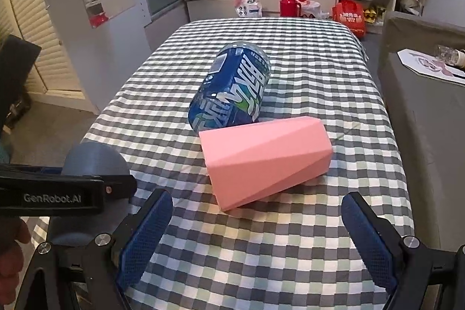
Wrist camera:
[request] If a zoomed-in crop is centered on the pink faceted cup near x=266, y=161 and I want it on the grey cup near x=94, y=161 instead, which way do I slide the crop, left or right?
A) left
B) right
[reply] A)
[request] Viewed upside down, would the grey cup near x=94, y=161 look lower in the photo than the blue plastic bottle near x=231, y=89?
A) no
B) yes
[reply] A)
[request] If a tape measure were stretched from the pink faceted cup near x=266, y=161 to the grey cup near x=94, y=161, which way would it unroll in the image, left or right?
A) right
B) left
[reply] B)
[request] If a horizontal line swept up the image from its bottom edge, which would it touch first, the blue plastic bottle near x=231, y=89 or the grey cup near x=94, y=161?
A) the grey cup
B) the blue plastic bottle
[reply] A)
